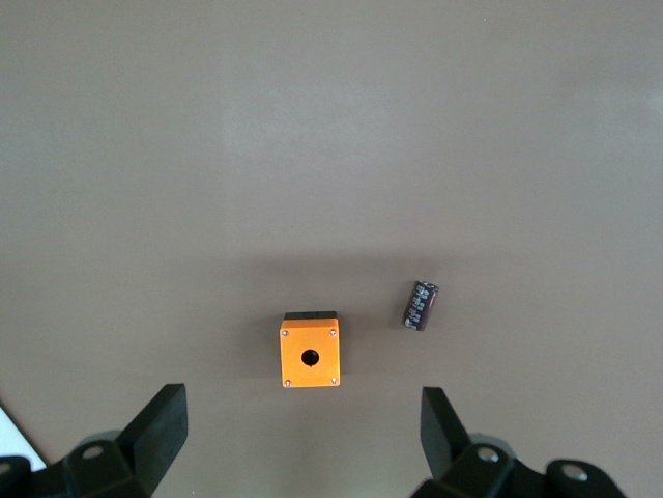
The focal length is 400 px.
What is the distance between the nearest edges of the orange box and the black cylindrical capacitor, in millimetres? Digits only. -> 91
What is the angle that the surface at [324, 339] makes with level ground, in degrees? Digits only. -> 3
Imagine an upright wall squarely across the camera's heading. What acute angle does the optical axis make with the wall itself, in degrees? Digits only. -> 10
